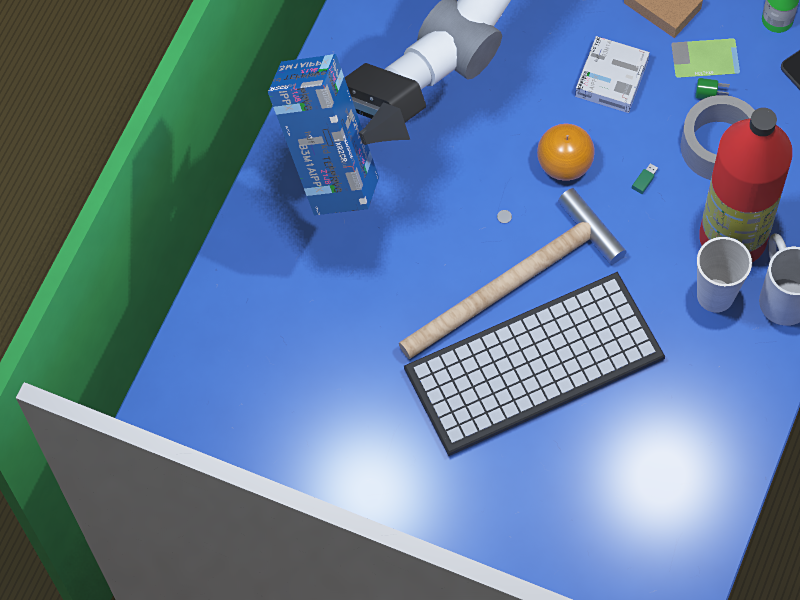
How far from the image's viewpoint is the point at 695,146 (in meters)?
2.842

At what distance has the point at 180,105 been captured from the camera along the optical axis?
113.87 inches

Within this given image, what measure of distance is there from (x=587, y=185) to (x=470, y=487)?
17.46 inches

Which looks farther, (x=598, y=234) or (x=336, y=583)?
(x=598, y=234)

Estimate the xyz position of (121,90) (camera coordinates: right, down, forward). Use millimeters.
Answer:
(-482, -363, 3819)

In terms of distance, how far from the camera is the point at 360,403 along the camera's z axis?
275.9cm

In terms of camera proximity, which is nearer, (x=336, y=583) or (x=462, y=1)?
(x=336, y=583)

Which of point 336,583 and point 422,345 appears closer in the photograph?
point 336,583

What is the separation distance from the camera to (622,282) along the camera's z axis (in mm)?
2803

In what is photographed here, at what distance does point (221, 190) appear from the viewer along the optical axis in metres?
3.217

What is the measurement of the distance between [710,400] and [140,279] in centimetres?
79.5

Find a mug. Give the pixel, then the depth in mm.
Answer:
(781, 284), 2808 mm

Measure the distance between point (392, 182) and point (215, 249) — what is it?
0.247m

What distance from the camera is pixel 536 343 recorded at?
9.094ft

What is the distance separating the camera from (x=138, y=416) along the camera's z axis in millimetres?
2759

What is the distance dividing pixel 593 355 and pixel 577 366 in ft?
0.083

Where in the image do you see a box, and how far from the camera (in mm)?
[324, 134], 2616 mm

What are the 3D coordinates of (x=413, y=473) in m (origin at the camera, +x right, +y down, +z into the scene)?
(0.017, 0.214, 2.720)

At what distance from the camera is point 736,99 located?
112.96 inches
